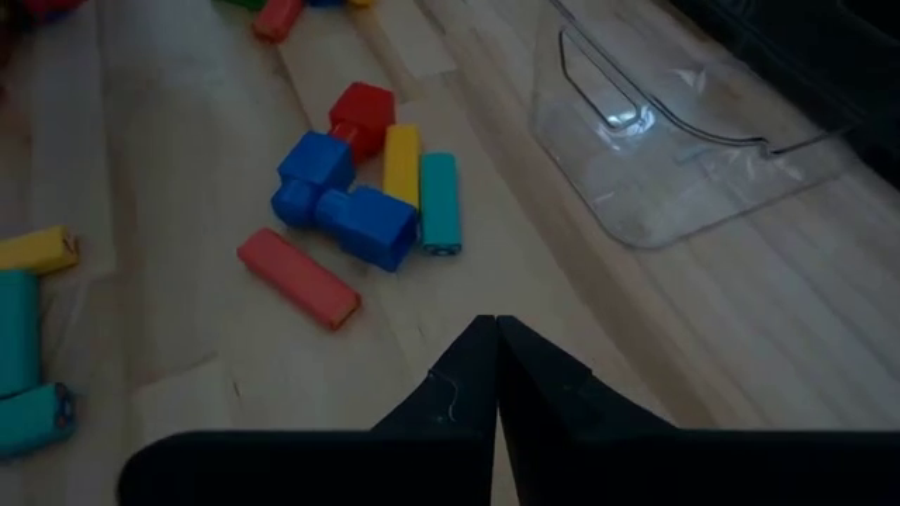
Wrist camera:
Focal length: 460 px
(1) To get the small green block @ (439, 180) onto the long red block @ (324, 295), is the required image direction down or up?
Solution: Down.
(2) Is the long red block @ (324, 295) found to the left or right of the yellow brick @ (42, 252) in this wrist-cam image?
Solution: Right.
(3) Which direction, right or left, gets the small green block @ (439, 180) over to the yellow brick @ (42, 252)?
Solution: Left.
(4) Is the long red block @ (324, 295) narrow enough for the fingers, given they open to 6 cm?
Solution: Yes.
